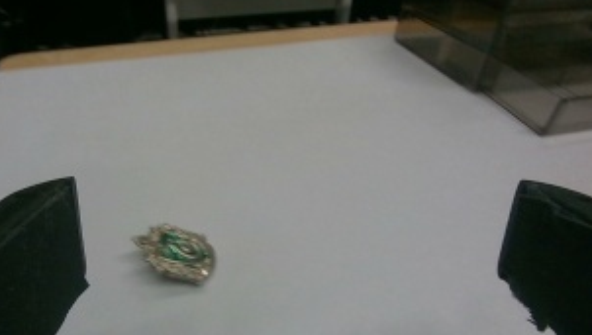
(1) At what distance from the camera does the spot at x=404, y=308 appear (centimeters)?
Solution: 19.8 centimeters
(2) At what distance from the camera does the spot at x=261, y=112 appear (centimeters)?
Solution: 34.2 centimeters
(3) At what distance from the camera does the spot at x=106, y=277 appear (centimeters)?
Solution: 19.7 centimeters
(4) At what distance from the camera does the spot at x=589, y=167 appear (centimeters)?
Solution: 30.6 centimeters
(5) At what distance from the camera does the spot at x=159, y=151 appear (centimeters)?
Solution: 28.9 centimeters
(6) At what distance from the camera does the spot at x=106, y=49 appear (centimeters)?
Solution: 46.8 centimeters
